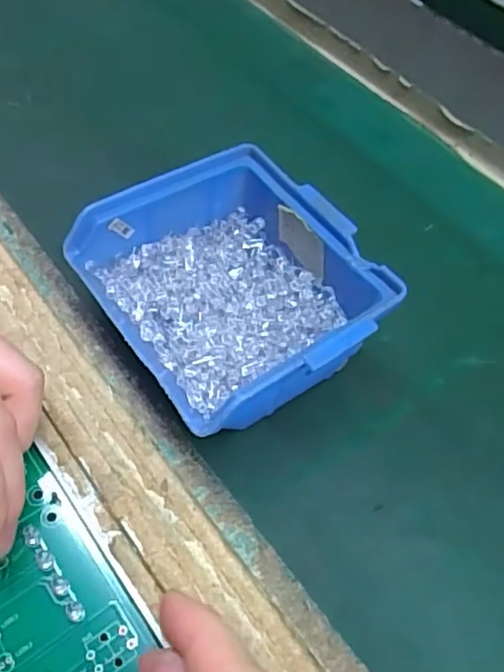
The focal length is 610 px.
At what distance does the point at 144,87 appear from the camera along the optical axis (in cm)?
38.3

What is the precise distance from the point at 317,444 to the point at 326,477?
1.4 centimetres

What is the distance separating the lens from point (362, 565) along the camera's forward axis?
8.81 inches

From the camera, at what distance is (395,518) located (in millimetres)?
235

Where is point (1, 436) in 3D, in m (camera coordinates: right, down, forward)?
(-0.082, 0.033, 0.194)

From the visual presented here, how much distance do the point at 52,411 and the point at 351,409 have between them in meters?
0.12

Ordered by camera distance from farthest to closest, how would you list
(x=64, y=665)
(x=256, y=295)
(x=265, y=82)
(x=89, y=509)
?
1. (x=265, y=82)
2. (x=256, y=295)
3. (x=89, y=509)
4. (x=64, y=665)

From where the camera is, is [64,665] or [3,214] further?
[3,214]

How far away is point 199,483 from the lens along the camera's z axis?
228 millimetres

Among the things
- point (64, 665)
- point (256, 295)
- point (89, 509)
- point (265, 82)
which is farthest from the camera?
point (265, 82)

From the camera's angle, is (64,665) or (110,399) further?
(110,399)

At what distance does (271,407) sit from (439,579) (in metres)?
0.09

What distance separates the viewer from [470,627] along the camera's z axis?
217 mm

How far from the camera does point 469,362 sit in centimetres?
28.1

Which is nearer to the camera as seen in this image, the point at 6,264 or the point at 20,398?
the point at 20,398

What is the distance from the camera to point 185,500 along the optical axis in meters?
0.22

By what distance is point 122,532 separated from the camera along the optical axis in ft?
0.72

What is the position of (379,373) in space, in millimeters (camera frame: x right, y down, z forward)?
(54, 16, 268)

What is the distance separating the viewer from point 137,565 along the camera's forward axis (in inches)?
8.43

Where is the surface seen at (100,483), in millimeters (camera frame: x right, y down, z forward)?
(-57, 55, 224)

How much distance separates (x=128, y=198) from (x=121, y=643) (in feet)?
0.54

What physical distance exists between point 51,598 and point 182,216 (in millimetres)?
161
